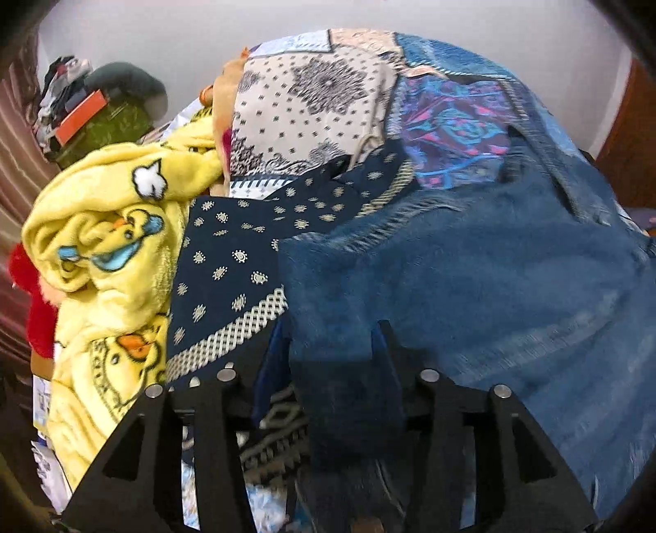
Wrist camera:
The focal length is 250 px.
### Which one is farther, camera-wise: the spot at pixel (472, 321) or the spot at pixel (261, 167)?
spot at pixel (261, 167)

### how far away is the spot at pixel (352, 454) from the camera in this shot
I need it in cm. Roughly is fine.
10

### What's the distance from my viewpoint to the spot at pixel (207, 156) in cm? Roughly is fine.
26

### Tell me the distance from the viewpoint to the spot at pixel (433, 112). I need it in cm. Roughly is fine.
28

### So how far away from us is the spot at pixel (217, 181) in this picture in cm? Roughly is fine.
27

### How far does the spot at pixel (467, 76) lie from the point of view of this shot in cm? Roughly is fine.
29

